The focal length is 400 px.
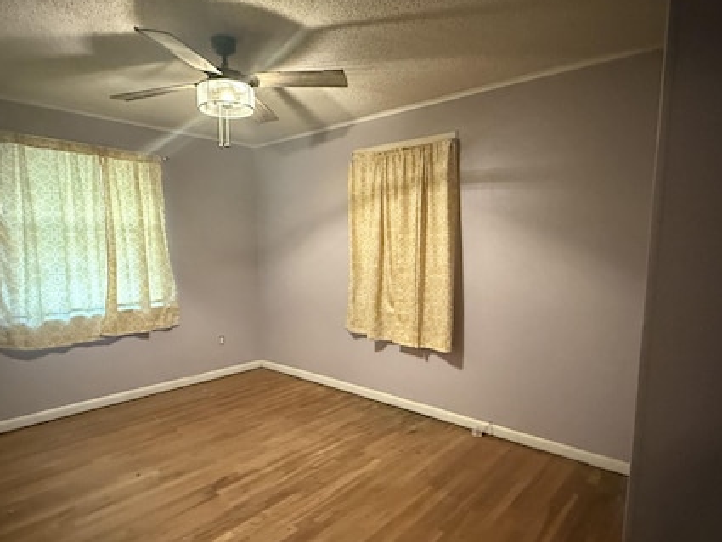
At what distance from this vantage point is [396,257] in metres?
3.40

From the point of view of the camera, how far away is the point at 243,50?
7.67ft

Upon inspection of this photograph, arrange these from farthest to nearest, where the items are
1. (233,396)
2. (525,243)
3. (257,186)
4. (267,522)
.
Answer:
(257,186)
(233,396)
(525,243)
(267,522)

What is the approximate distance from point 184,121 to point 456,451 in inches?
138

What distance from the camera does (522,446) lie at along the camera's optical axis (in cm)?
281

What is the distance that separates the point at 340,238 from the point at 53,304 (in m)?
2.44

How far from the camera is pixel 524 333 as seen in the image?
2.83 m

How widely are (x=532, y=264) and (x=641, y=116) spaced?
999mm

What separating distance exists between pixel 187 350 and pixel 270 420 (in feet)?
4.47

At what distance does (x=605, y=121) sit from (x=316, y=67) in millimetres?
1766

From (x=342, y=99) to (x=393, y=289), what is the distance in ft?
5.05

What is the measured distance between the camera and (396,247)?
3.40 meters

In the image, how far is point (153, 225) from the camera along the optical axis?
3.67 metres

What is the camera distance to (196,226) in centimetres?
406

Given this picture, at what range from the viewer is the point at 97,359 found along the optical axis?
3360mm

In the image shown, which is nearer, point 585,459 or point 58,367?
point 585,459

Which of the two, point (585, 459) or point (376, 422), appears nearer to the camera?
point (585, 459)

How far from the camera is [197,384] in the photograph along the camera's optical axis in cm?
399

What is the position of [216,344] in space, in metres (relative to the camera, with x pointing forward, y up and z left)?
(4.21, -0.80, 1.55)

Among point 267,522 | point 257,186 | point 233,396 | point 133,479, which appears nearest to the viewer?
point 267,522

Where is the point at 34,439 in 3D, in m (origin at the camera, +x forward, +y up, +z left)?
(2.78, -1.24, 2.40)

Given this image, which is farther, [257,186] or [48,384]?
[257,186]

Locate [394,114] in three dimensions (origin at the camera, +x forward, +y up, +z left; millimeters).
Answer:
(3464, 1264, -266)
